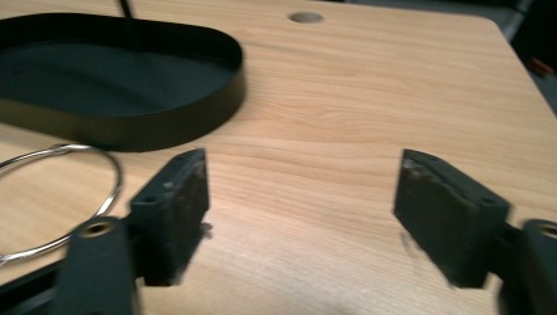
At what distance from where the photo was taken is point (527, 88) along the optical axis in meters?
0.26

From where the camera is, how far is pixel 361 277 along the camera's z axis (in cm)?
13.3

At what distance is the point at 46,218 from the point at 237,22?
323 mm

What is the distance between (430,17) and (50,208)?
47.8cm

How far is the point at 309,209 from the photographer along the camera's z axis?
0.529 ft

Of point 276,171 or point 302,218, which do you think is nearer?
point 302,218

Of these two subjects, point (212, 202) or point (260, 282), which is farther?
point (212, 202)

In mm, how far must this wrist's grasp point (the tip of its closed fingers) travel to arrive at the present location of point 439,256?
54

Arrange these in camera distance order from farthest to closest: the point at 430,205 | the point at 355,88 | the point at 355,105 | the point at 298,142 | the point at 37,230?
the point at 355,88 > the point at 355,105 > the point at 298,142 > the point at 37,230 > the point at 430,205

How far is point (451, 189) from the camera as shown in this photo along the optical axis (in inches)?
2.90

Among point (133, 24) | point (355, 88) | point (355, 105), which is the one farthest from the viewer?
point (133, 24)

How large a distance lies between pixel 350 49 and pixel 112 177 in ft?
0.89

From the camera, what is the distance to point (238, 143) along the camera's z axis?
20.3 centimetres

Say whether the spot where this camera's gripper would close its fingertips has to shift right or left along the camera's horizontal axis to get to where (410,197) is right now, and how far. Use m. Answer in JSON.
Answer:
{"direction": "right", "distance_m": 0.033}

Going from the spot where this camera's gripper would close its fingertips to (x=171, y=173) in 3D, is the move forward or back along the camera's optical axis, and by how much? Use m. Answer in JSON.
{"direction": "back", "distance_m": 0.033}

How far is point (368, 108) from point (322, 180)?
9.4 centimetres

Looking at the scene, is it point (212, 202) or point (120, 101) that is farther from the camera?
point (120, 101)

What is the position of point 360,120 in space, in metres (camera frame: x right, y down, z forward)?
(0.065, -0.029, 0.224)

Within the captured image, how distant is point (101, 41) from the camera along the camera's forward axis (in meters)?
0.32

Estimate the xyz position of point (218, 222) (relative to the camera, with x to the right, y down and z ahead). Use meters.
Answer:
(-0.032, 0.035, 0.155)

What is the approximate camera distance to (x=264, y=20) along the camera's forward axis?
39.5 cm

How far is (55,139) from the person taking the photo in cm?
20.4

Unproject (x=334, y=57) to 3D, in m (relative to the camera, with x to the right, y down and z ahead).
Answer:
(0.061, -0.108, 0.308)

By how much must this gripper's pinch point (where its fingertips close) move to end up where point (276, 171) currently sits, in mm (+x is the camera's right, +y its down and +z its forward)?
(-10, 2, 70)

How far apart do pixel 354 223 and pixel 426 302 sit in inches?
1.87

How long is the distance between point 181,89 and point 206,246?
158 millimetres

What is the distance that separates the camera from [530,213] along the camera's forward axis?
0.522 ft
